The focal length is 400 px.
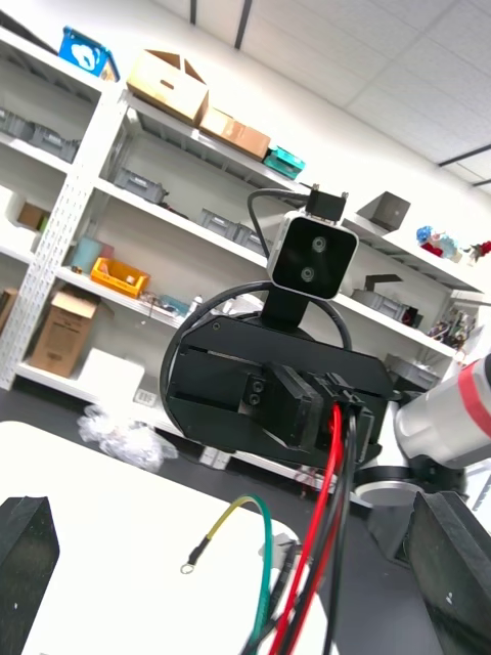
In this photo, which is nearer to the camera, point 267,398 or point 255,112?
point 267,398

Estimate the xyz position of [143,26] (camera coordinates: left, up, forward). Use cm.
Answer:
(65.7, 200.8, 265.2)

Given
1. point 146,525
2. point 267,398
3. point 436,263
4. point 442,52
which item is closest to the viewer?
point 267,398

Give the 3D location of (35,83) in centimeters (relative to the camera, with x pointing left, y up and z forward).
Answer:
(131.5, 154.5, 252.3)

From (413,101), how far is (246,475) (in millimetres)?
2755

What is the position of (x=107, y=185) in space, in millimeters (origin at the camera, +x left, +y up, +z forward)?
(791, 828, 2357)

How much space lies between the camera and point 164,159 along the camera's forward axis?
271.4 cm

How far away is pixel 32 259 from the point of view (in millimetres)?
2371

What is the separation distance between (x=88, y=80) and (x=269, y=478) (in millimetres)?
2803

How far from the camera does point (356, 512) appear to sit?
289.0 cm

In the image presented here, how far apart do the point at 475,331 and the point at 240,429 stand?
3199 millimetres

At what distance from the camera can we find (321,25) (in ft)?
7.576

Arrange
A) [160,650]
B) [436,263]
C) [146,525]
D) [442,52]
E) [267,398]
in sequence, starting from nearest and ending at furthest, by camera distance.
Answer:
[267,398]
[160,650]
[146,525]
[442,52]
[436,263]

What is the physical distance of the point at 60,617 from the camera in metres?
0.517

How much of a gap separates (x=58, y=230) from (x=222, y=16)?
1.717m

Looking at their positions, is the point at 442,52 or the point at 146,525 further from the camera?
the point at 442,52

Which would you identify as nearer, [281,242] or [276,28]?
[281,242]

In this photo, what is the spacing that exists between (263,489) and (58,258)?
1981 millimetres

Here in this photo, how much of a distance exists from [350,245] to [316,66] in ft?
9.704

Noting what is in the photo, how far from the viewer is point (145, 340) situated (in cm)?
277.5

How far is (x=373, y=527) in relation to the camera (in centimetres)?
269.1

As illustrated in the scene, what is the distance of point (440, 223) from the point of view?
10.220 feet

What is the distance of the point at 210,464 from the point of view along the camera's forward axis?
2750 mm
